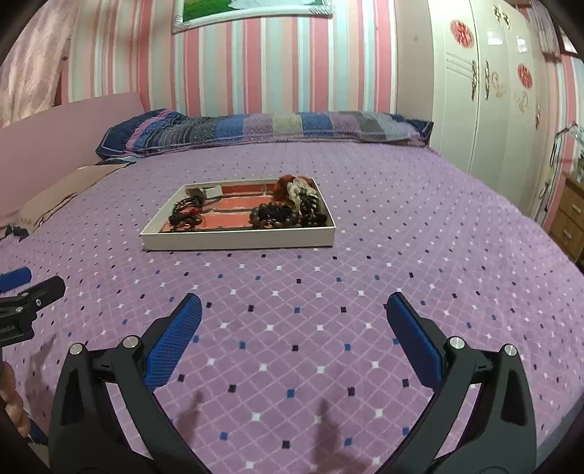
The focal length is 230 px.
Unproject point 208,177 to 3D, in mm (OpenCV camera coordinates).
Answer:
(-259, -170, 661)

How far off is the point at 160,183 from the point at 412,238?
0.747m

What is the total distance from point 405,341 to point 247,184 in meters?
0.515

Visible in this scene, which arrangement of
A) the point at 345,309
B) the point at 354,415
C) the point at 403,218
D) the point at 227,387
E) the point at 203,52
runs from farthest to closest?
the point at 203,52, the point at 403,218, the point at 345,309, the point at 227,387, the point at 354,415

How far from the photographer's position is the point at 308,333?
22.0cm

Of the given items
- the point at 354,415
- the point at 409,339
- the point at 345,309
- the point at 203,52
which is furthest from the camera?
the point at 203,52

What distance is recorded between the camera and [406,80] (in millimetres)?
1282

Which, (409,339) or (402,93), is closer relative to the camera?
(409,339)

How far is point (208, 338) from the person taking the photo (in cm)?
21.2

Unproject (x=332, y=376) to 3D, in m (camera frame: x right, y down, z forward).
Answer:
(0.038, 0.134, 0.175)

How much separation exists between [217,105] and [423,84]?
159.5 cm

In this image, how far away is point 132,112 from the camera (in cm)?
139.5

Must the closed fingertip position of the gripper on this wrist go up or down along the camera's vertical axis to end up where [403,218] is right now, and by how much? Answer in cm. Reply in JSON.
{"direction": "up", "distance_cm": 6.5}

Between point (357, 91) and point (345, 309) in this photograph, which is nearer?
point (345, 309)

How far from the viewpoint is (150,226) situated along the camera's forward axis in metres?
0.362

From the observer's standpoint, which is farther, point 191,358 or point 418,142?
point 418,142

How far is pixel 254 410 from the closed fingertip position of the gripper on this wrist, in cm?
12.4

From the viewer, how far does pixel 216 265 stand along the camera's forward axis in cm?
31.5

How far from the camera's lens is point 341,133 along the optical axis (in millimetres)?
1145

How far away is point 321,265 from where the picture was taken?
319 mm

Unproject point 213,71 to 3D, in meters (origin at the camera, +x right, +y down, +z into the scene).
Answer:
(-0.646, -1.335, 1.441)

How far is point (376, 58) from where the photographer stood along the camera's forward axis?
1.344m

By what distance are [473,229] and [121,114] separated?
2236 mm

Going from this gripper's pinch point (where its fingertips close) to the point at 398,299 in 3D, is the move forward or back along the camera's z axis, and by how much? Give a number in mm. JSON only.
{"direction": "back", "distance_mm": 34}

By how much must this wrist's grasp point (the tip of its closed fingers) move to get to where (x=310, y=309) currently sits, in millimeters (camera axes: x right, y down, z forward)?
(20, 53, 120)

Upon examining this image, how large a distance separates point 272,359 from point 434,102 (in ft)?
4.981

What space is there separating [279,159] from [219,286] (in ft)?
2.092
